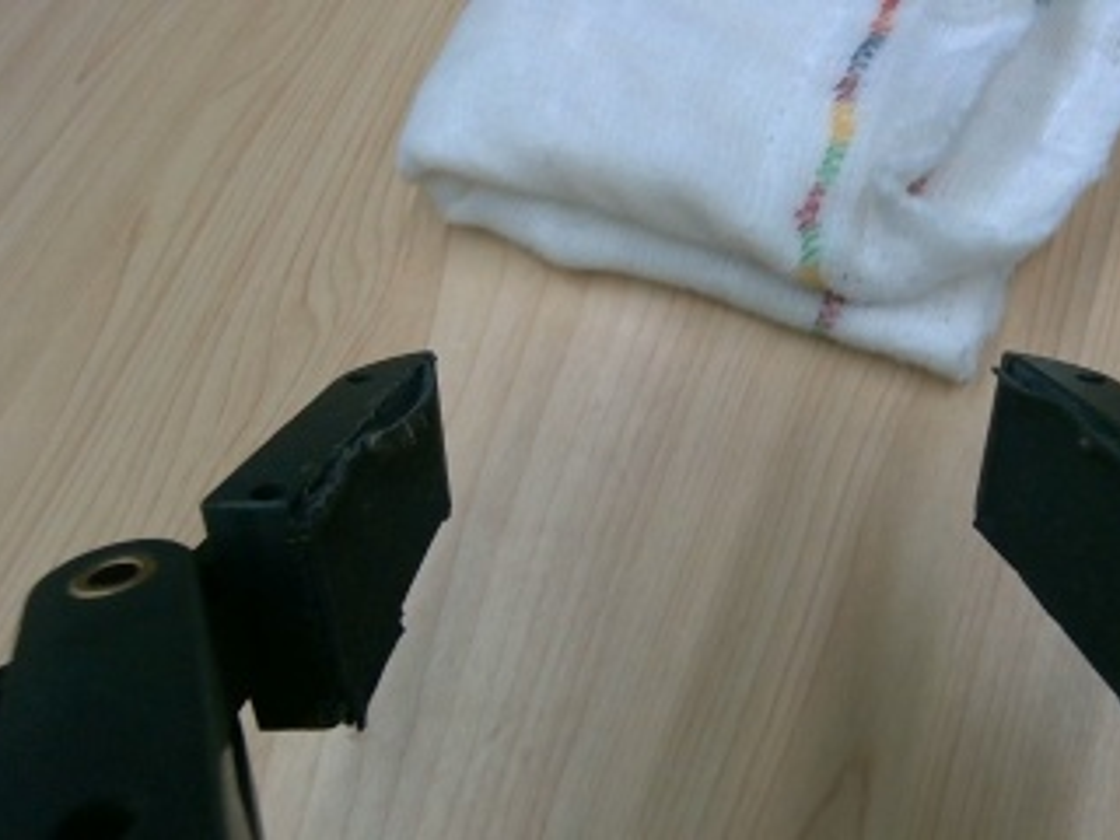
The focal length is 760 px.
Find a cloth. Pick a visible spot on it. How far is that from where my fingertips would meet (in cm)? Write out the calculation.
Where the fingertips would meet: at (729, 434), depth ≈ 11.2 cm
Cloth: at (813, 159), depth ≈ 14.9 cm
Forward = object depth − fingertip depth = 14.9 − 11.2 = 3.7 cm
Right of the fingertips ≈ 2.0 cm
Down from the fingertips ≈ -5.3 cm
Straight-line distance = √(forward² + right² + down²) = √(3.7² + 2.0² + (-5.3)²) = 6.8 cm
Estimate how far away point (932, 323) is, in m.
0.150
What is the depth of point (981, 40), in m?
0.151
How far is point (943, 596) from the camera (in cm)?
13.8
